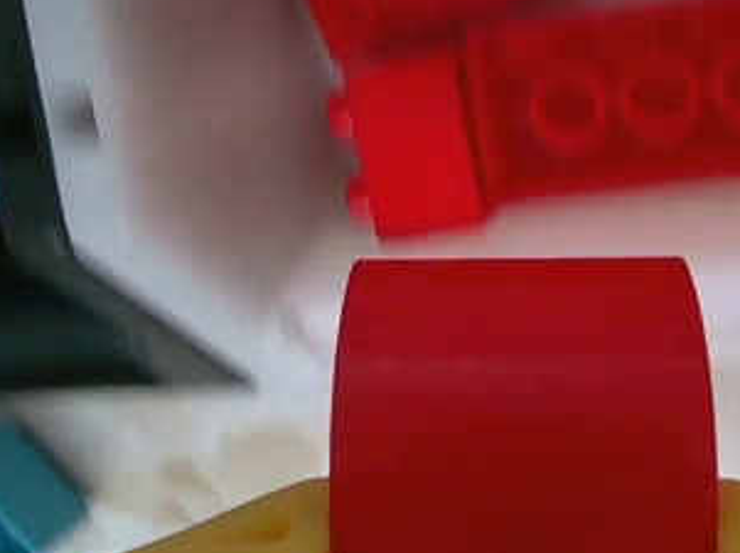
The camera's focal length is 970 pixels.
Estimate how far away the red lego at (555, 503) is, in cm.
7.5
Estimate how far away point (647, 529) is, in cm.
7.5
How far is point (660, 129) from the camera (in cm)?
16.7
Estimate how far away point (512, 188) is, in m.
0.172
